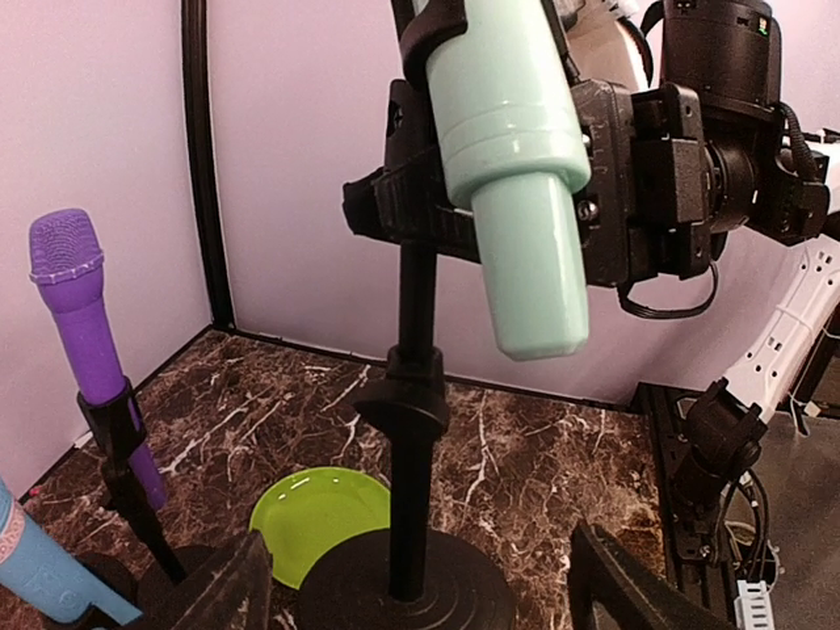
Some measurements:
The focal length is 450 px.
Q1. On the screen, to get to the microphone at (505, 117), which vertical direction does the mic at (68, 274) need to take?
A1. up

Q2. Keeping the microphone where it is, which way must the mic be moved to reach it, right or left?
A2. right

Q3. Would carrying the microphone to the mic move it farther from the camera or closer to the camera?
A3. farther

